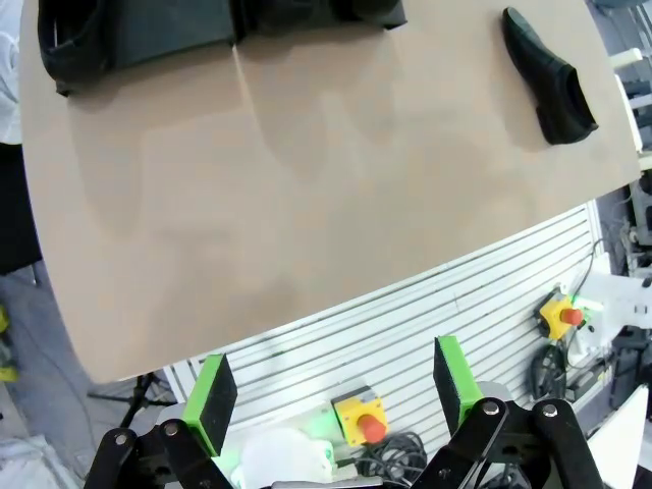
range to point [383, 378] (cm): 64.2
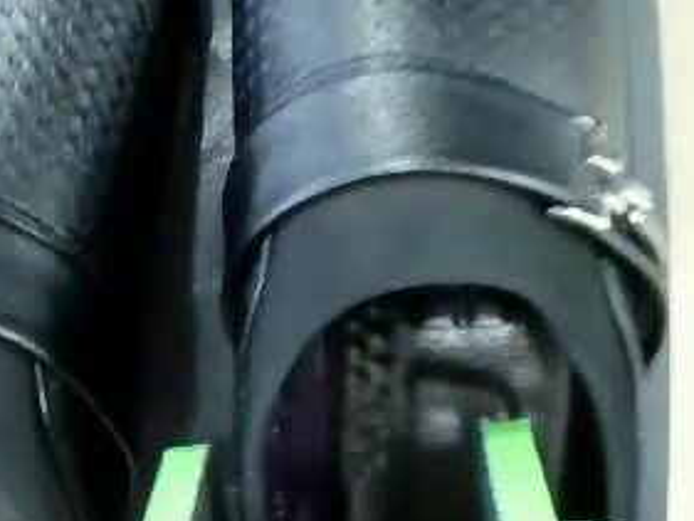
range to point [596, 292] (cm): 13.0
